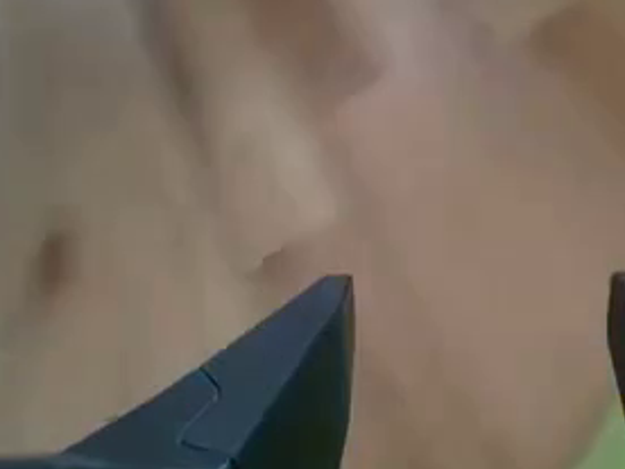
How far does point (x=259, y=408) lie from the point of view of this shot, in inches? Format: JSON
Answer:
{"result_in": 2.7}
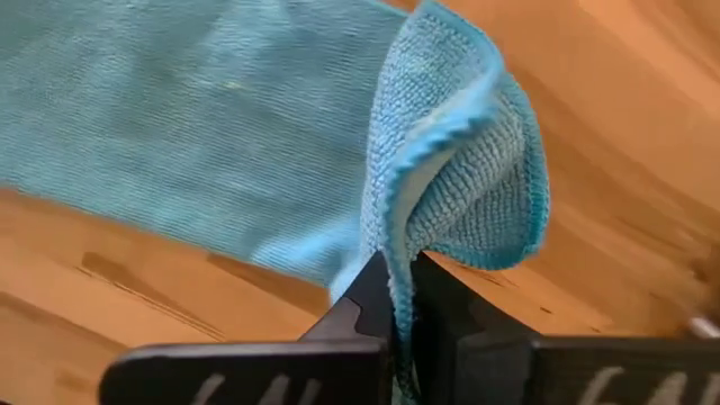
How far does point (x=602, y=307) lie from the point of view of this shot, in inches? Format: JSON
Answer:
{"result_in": 9.1}
